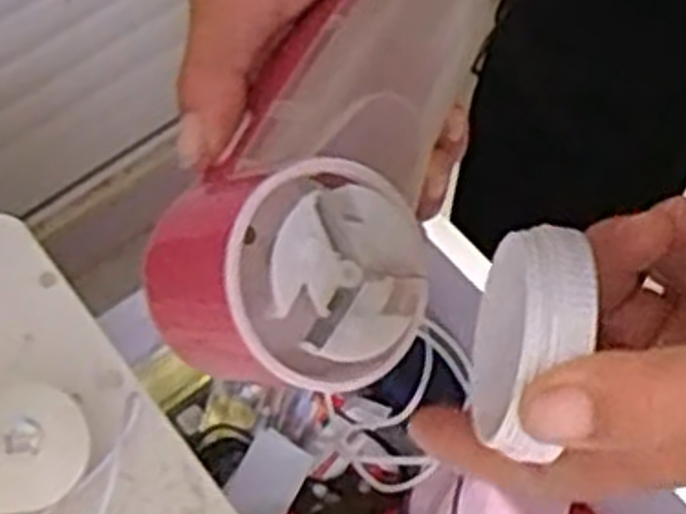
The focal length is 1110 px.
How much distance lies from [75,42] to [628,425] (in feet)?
2.296

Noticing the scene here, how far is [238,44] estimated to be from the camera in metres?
0.305

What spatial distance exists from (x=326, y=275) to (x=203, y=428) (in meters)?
0.372

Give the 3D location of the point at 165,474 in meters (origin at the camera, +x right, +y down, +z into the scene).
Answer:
(-0.076, 0.094, 0.479)

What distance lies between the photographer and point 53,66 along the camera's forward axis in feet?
2.779

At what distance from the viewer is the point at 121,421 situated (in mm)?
491

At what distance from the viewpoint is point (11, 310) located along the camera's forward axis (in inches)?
20.47

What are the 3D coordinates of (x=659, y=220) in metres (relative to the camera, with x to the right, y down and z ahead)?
(0.081, -0.009, 0.282)

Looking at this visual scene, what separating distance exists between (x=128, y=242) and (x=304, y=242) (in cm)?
83.4

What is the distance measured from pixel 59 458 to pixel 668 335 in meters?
0.268

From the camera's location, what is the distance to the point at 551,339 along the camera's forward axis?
239 mm

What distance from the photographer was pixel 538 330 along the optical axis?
0.791 feet

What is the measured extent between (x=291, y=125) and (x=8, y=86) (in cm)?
58.7

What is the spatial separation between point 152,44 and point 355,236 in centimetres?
65.9

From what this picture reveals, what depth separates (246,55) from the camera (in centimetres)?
30.6

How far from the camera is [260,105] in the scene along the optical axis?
1.015 ft

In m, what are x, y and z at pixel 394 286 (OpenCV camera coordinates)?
(0.013, 0.007, 0.272)

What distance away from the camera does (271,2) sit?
0.310 metres
